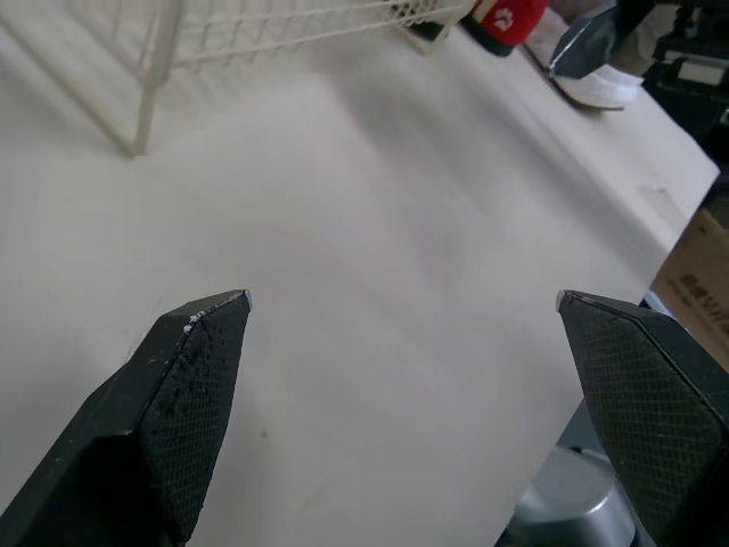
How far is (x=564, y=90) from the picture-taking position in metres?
0.435

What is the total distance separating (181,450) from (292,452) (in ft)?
0.219

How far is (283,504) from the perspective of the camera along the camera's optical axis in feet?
0.390

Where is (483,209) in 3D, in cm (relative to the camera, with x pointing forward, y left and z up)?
(25.4, -6.6, 3.5)

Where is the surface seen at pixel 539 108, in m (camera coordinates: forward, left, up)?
(0.384, -0.148, 0.139)

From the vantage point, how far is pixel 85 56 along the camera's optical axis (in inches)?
6.76

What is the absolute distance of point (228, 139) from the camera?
0.186m

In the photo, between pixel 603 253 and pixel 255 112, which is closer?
pixel 255 112

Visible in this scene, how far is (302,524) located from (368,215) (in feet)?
0.416

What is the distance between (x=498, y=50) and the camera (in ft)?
1.292

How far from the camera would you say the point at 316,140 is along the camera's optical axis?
0.703ft

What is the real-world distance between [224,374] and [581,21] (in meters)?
0.219

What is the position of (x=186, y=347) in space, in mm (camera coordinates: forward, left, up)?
(70, 28, -12)

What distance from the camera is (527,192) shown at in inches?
11.49

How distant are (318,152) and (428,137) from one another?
0.280 ft

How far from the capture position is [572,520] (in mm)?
313

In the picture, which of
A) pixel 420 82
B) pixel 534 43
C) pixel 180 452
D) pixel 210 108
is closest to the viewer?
pixel 180 452

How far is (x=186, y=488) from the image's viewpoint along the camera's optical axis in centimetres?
6.8

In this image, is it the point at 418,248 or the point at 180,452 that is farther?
the point at 418,248

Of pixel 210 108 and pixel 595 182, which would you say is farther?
pixel 595 182

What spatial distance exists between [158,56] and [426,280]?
13.1 centimetres

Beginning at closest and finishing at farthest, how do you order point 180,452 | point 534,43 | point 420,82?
point 180,452, point 420,82, point 534,43
